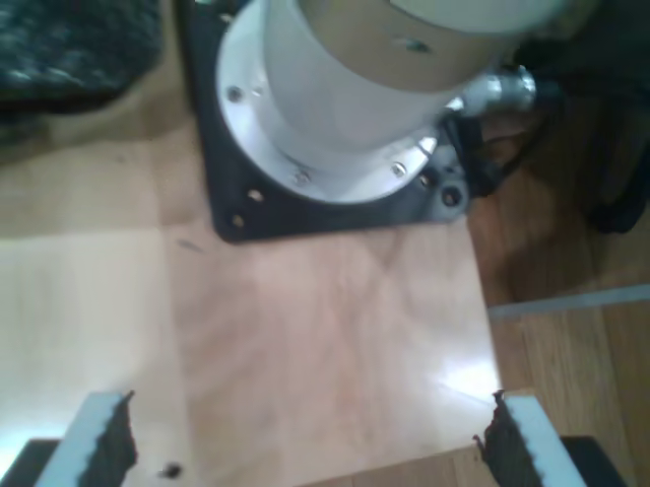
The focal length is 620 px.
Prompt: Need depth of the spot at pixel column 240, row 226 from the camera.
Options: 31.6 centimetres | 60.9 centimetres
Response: 31.6 centimetres

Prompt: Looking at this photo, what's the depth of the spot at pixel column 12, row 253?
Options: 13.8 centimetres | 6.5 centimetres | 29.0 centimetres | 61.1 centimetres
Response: 29.0 centimetres

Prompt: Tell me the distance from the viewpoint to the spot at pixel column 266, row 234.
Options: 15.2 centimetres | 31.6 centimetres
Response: 31.6 centimetres

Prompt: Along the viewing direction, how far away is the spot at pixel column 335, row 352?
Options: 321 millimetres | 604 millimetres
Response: 321 millimetres

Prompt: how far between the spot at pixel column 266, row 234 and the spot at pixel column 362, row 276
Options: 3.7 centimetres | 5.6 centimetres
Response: 5.6 centimetres

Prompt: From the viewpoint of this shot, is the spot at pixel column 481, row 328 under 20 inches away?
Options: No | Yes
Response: Yes

